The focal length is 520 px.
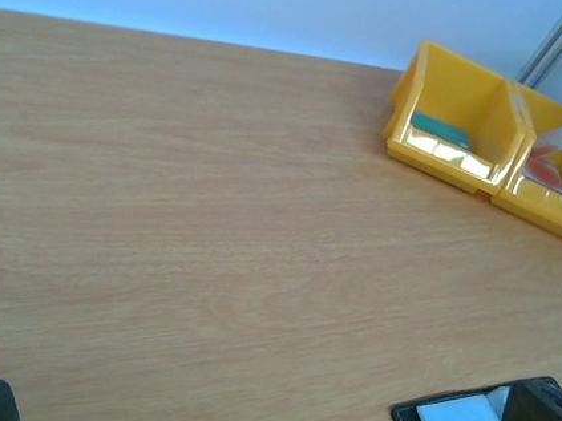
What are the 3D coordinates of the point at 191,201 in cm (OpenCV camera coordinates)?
(-6.7, -0.7, 39.1)

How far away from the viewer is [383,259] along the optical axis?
16.76 inches

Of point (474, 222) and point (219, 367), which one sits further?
point (474, 222)

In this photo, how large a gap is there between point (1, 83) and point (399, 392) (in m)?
0.38

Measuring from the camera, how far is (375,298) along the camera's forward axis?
38.9 cm

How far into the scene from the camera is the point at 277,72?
0.60m

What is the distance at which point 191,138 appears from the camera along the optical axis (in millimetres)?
449

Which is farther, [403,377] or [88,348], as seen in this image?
[403,377]

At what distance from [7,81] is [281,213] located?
246 mm

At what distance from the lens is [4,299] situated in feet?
0.91

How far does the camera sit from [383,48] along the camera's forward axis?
2.443ft

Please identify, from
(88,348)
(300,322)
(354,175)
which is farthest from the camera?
(354,175)

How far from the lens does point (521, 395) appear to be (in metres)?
0.09

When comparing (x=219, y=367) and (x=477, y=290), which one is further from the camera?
(x=477, y=290)

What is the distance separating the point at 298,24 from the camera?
0.66 metres

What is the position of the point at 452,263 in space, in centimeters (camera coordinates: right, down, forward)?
(14.8, 4.6, 45.6)

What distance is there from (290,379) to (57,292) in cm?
14.6

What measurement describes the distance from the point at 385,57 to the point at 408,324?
488mm

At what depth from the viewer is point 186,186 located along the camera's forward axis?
402 millimetres

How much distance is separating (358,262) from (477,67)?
1.106 ft

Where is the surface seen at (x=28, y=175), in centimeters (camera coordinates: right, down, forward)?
(-17.4, -2.4, 34.9)

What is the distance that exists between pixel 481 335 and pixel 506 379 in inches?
1.44

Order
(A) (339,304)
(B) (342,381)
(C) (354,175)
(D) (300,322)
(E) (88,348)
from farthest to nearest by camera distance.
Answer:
(C) (354,175) > (A) (339,304) > (D) (300,322) > (B) (342,381) > (E) (88,348)
